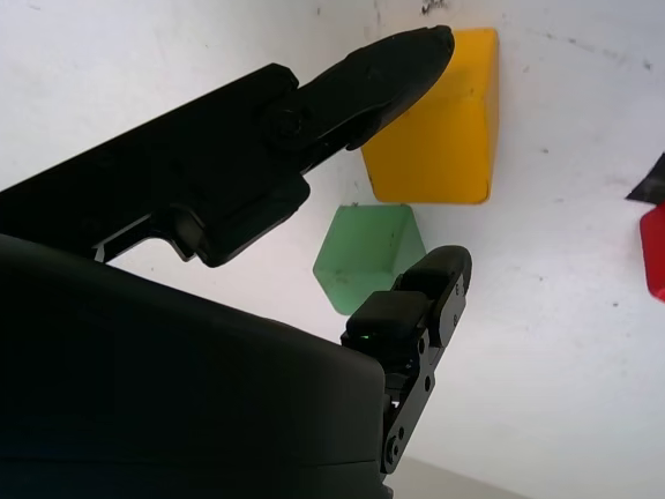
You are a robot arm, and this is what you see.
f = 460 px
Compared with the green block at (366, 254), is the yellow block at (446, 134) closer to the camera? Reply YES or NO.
YES
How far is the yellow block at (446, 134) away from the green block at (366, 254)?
Close to 100 mm.
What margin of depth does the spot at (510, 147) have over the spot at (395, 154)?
37 mm behind.
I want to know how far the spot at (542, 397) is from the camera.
Its depth is about 400 mm.
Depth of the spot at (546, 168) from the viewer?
212 mm, roughly.
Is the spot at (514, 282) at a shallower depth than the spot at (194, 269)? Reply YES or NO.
YES
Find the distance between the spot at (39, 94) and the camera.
I'd estimate 293 mm.
